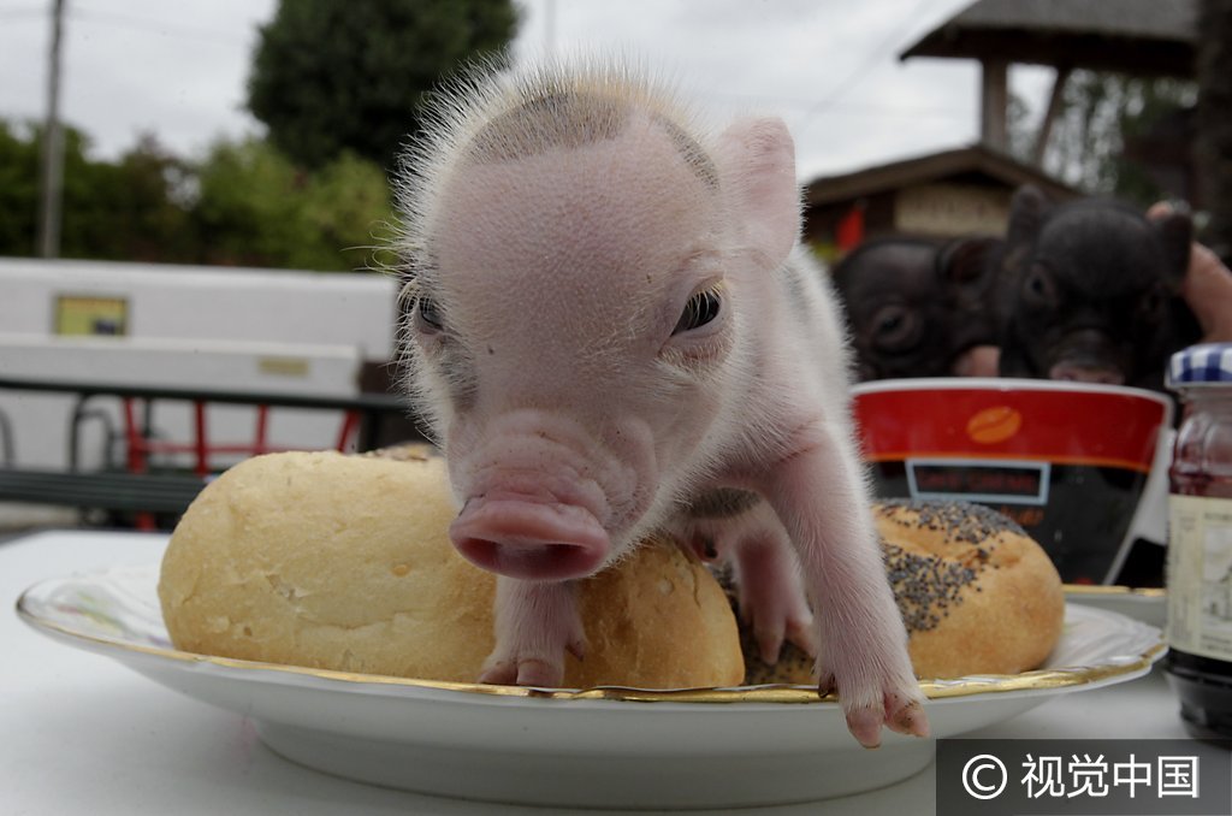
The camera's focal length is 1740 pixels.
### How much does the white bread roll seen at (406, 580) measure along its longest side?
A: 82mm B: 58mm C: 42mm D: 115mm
D

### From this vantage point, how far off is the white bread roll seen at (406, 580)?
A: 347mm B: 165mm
A

